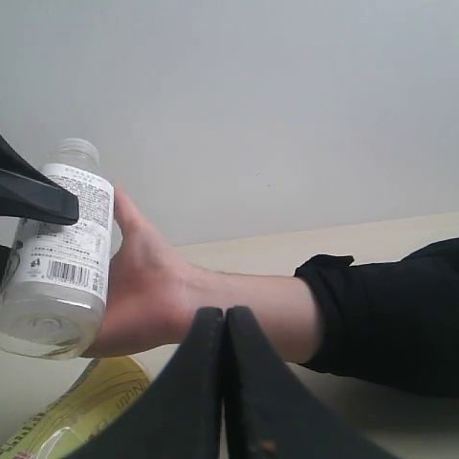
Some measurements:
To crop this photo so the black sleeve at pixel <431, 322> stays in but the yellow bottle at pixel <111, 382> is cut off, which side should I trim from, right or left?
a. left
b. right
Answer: a. left
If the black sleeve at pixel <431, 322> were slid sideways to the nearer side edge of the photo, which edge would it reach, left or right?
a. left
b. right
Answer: b. right
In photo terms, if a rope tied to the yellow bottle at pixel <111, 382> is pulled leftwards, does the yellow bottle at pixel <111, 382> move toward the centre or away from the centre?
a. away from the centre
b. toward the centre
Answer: a. away from the centre
